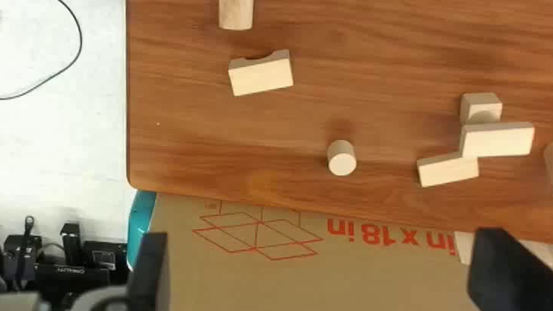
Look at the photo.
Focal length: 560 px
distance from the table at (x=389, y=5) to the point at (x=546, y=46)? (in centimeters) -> 15.9 centimeters
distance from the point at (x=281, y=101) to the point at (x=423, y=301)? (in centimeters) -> 27.2 centimeters
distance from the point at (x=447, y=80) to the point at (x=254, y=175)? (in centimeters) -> 23.3 centimeters
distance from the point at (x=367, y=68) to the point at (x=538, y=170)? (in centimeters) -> 23.1 centimeters
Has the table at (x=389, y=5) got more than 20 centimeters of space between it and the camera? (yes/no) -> Yes
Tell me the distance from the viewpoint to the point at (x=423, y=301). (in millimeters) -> 628 millimeters
